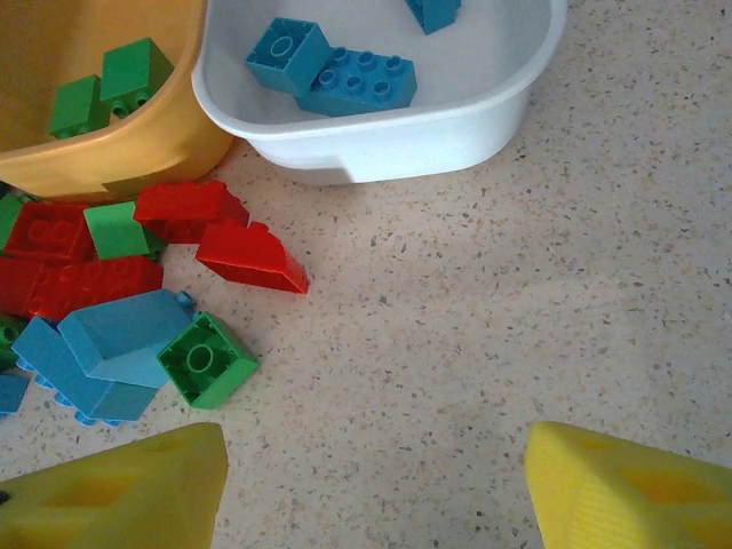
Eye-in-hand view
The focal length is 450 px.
* **the white tray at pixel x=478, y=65 offset from fingertips along pointing direction:** 207 mm.
* **end effector lateral offset to the long blue brick at pixel x=116, y=337:** Left by 112 mm.
* **in-plane offset from the gripper axis to the white tray:** Right by 59 mm, up by 69 mm.
